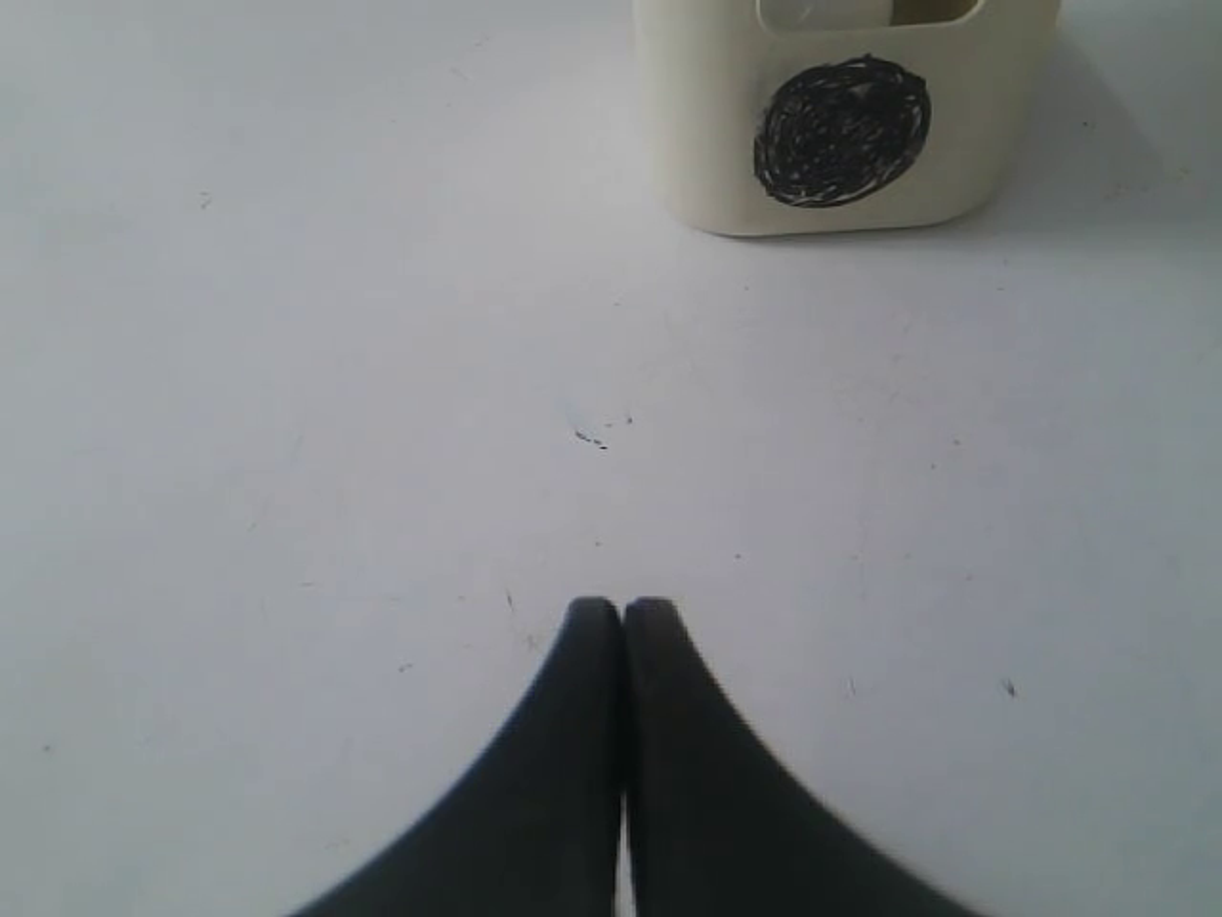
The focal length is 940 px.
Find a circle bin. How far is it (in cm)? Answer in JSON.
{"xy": [707, 115], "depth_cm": 35.6}
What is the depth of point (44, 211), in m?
0.457
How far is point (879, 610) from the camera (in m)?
0.265
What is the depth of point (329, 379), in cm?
35.2
